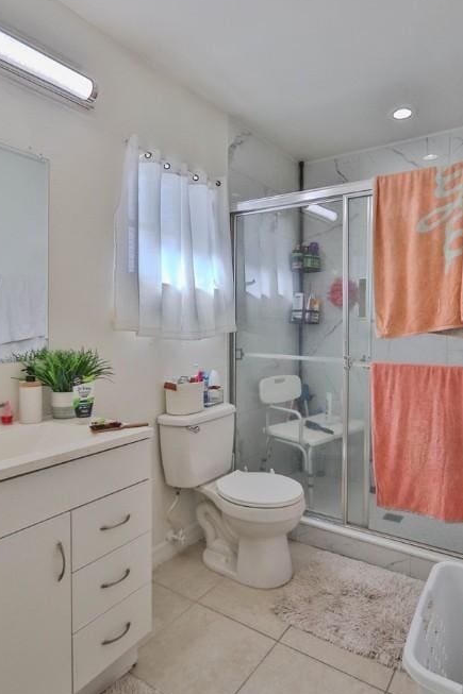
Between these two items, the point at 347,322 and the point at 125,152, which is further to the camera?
the point at 347,322

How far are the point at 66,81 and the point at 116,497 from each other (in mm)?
1500

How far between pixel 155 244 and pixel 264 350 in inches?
39.1

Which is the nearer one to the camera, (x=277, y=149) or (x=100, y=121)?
(x=100, y=121)

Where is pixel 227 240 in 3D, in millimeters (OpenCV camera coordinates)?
(-23, -588, 2344)

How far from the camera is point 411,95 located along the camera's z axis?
2.23 metres

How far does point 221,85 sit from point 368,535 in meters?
2.40

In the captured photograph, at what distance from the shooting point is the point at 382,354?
219 centimetres

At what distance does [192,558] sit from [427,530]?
1.16 metres

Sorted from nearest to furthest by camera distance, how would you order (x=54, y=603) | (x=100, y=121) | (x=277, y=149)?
(x=54, y=603) < (x=100, y=121) < (x=277, y=149)

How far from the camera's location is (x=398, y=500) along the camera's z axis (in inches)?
78.8

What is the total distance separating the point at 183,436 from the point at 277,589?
781 millimetres

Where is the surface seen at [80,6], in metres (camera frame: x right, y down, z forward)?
(-0.59, -1.33, 1.63)

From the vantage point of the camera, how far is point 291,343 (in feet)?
8.59

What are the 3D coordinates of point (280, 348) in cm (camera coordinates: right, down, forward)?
(30, 0, 263)

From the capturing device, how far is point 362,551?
2168 mm

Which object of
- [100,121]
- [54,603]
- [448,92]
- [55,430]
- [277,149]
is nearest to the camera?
[54,603]

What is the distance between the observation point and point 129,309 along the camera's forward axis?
6.14 feet

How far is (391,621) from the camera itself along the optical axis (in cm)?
174

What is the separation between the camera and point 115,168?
1858mm

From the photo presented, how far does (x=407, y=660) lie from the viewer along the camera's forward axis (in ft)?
2.95

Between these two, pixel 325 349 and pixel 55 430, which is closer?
pixel 55 430

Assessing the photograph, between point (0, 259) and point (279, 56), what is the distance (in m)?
1.52
